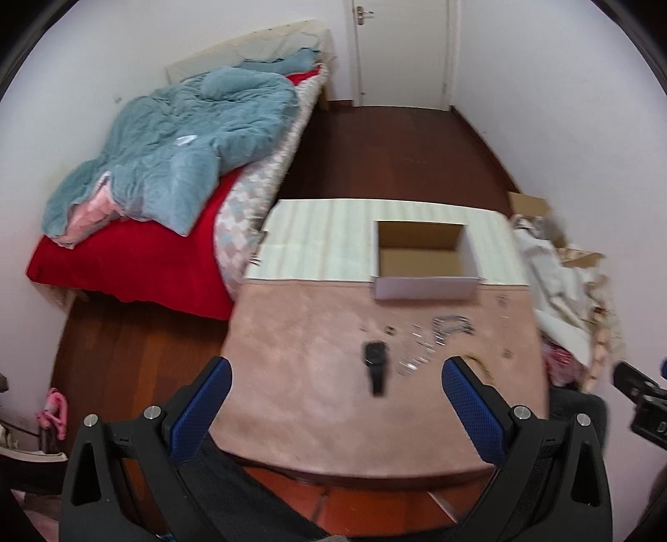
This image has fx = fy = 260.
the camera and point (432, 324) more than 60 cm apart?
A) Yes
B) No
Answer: B
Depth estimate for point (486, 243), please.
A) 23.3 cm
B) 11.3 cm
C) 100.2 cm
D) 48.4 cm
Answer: D
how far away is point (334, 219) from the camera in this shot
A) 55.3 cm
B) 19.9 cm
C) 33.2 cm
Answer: A
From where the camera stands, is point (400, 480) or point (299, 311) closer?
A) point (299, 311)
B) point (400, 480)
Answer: B
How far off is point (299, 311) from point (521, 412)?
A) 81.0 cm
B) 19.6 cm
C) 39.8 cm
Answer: C
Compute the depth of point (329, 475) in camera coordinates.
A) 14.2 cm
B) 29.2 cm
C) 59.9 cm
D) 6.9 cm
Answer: B
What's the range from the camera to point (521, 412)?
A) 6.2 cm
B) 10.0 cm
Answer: A
